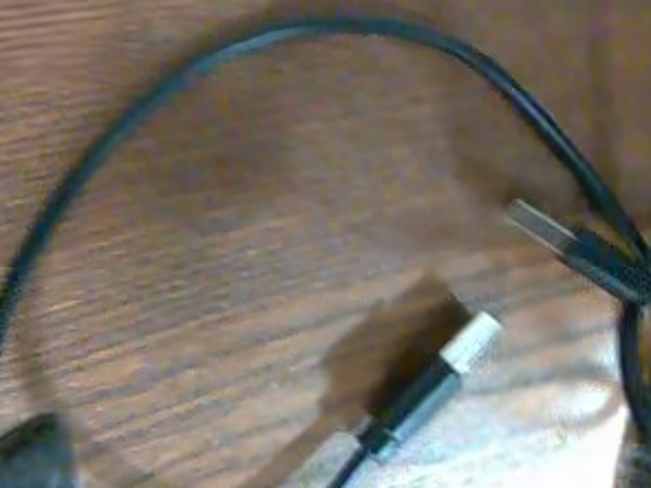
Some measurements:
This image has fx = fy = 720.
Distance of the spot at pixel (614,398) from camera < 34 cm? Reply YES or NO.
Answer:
YES
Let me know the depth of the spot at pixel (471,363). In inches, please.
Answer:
Relative to the camera, the spot at pixel (471,363) sits at a depth of 5.8 in.
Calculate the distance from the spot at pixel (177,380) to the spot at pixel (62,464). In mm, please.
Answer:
The distance of the spot at pixel (177,380) from the spot at pixel (62,464) is about 34 mm.
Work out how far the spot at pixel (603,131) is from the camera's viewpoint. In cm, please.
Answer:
From where the picture was taken, the spot at pixel (603,131) is about 15.2 cm away.
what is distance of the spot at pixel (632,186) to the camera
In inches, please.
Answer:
From the lens, the spot at pixel (632,186) is about 6.1 in away.
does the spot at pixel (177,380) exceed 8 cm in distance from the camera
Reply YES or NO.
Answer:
YES
